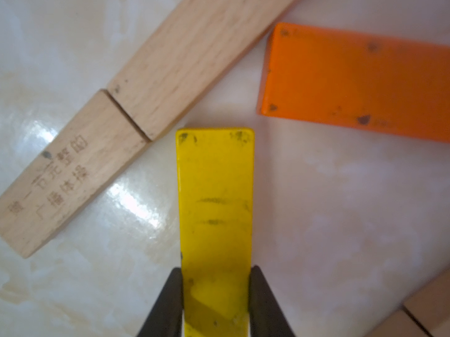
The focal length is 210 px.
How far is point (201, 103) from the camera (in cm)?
8.8
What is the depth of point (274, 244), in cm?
10.1
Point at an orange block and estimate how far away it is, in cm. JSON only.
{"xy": [382, 83], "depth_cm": 7.1}
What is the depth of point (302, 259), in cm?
10.2
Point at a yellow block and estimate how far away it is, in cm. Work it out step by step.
Location: (215, 199)
Edges: (179, 235), (251, 235)
Size in pixels = 251 - 179 = 72 px
Actual size ≈ 2.9 cm
Distance from the camera = focal length · actual size / size in pixels = 210 · 2.9 / 72 = 8.5 cm
